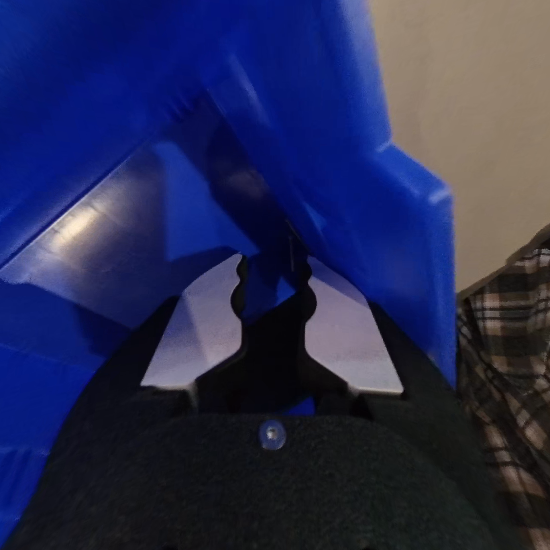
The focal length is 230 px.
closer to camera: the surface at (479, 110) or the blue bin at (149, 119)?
The blue bin at (149, 119) is nearer the lens.
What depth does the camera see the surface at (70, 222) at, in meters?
Depth: 0.112 meters.
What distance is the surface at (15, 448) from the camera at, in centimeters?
12.5 centimeters from the camera.
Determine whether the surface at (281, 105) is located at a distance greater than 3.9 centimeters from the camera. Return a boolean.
True
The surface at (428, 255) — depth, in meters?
It's 0.049 meters away.
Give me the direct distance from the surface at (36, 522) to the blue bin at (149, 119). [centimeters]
That's roughly 12.3 centimeters.
